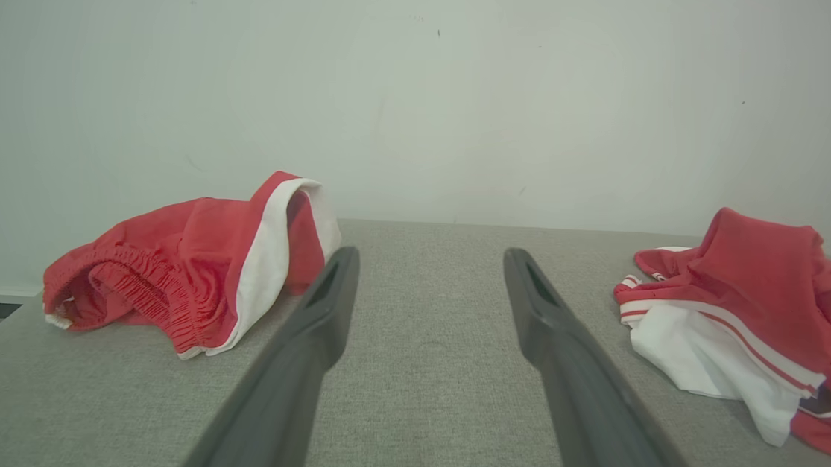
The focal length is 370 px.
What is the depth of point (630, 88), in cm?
61.1
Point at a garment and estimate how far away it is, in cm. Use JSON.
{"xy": [187, 270], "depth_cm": 26.2}
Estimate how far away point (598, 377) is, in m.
0.07
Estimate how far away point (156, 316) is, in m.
0.27
